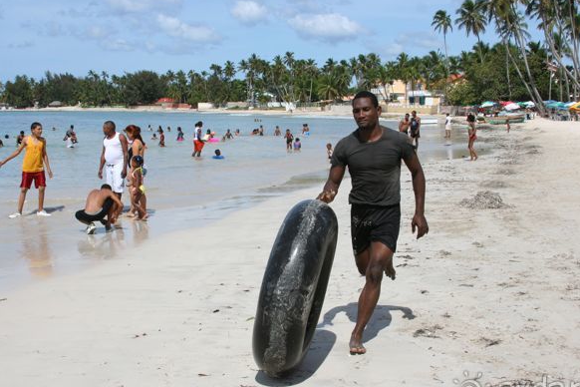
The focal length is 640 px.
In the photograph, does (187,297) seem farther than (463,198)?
No

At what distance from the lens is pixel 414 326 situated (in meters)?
4.99

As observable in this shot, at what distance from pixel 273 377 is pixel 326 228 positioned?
1.03 m

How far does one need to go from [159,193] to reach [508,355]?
12.3 metres

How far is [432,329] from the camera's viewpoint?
192 inches

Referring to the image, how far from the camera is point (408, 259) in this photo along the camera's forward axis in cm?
706

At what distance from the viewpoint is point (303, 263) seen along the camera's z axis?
4.12 meters

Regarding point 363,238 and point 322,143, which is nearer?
point 363,238

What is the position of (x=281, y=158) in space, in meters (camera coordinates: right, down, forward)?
(-0.37, -1.56, 28.36)

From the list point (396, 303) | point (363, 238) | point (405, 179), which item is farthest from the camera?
point (405, 179)

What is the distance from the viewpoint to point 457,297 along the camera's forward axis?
5620 mm

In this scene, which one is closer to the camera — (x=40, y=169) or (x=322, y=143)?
(x=40, y=169)

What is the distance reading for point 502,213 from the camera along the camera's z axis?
381 inches

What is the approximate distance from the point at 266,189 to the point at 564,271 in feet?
34.6

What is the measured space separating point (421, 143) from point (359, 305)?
3107 cm

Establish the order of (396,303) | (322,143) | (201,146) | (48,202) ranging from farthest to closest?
(322,143) → (201,146) → (48,202) → (396,303)

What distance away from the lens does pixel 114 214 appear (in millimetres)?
10136

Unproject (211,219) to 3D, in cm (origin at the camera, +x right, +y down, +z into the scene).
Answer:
(-134, 45, 1099)

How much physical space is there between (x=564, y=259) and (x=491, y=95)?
7227 cm

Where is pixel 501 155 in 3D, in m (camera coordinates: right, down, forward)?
(7.77, -1.41, 23.60)

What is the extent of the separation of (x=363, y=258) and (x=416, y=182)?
688mm

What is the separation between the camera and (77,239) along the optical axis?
943 cm

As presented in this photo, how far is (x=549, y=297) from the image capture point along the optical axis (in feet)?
17.9
